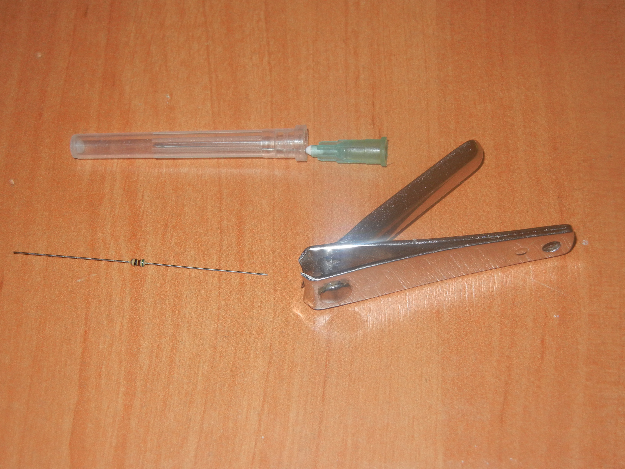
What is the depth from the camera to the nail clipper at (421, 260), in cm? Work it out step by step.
Edge pixels: (302, 287), (571, 226)
Physical size parallel to the image plane ≈ 6.4 cm
Apparent size = √((571 − 302)² + (287 − 226)²) = 276 px
Focal length ≈ 1070 px
Distance = focal length × physical size / apparent size = 1070 × 6.4 / 276 = 24.8 cm
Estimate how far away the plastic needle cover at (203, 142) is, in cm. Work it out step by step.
Edge pixels: (70, 142), (308, 142)
Physical size parallel to the image plane ≈ 5.9 cm
Apparent size = 308 − 70 = 238 px
Distance = focal length × physical size / apparent size = 1070 × 5.9 / 238 = 26.5 cm
